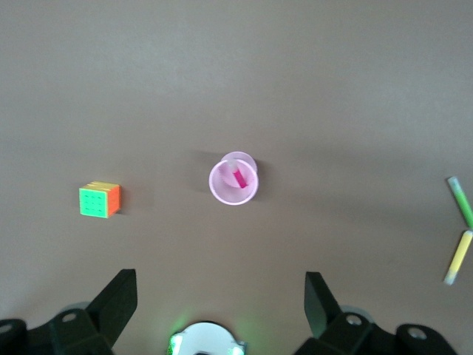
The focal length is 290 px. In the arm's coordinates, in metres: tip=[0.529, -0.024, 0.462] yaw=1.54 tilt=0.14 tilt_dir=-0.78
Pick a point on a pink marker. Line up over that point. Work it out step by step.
Pink marker: pixel (232, 164)
Going straight down, the gripper lands at: (252, 175)
Gap right in the image ≈ -0.040 m
Gap up in the image ≈ 0.017 m
Image right, in the arm's axes = (cos(yaw), sin(yaw)) = (cos(1.54), sin(1.54)) = (0.031, 1.000)
Image up, in the arm's axes = (-sin(yaw), cos(yaw)) = (-1.000, 0.031)
Move = gap right × image right + gap up × image up = -0.040 × (0.031, 1.000) + 0.017 × (-1.000, 0.031) = (-0.018, -0.039) m
Target = tip + move = (0.529, -0.024) + (-0.018, -0.039) = (0.511, -0.063) m
Length of the move = √((-0.018)² + (-0.039)²) = 0.043 m
Lined up already (within 0.02 m)? 0.043 ≥ 0.02, so no
